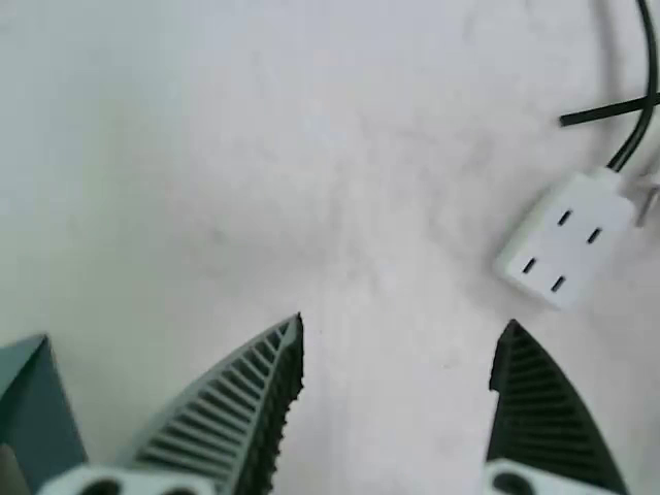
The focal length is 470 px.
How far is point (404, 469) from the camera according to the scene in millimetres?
193

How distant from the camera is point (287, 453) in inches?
7.93

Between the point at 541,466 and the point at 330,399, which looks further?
the point at 330,399

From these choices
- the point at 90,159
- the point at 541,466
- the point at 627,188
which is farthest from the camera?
the point at 90,159

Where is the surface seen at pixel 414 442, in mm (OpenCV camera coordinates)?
(39, 82, 192)

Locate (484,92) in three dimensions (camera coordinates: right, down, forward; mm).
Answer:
(62, -56, 176)

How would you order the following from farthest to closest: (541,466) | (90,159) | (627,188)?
(90,159)
(627,188)
(541,466)

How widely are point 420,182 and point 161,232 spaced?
112 mm

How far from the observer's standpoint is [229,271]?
0.658ft

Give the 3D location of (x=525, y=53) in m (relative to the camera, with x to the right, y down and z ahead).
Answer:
(0.075, -0.069, 0.172)

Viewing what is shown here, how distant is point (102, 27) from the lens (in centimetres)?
20.3

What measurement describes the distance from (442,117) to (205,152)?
0.320 ft

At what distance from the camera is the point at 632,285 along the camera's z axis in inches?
6.83

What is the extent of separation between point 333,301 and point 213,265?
0.177 ft

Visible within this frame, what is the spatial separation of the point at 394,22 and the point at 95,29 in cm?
12.8

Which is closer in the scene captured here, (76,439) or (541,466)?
(541,466)

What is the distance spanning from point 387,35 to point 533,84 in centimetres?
5.7

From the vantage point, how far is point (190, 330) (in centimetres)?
20.6

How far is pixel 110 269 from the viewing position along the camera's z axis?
0.210 metres

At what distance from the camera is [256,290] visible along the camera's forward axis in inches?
7.84

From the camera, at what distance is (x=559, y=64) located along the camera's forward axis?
0.559ft

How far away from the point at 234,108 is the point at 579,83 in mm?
131

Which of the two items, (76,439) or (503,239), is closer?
(503,239)
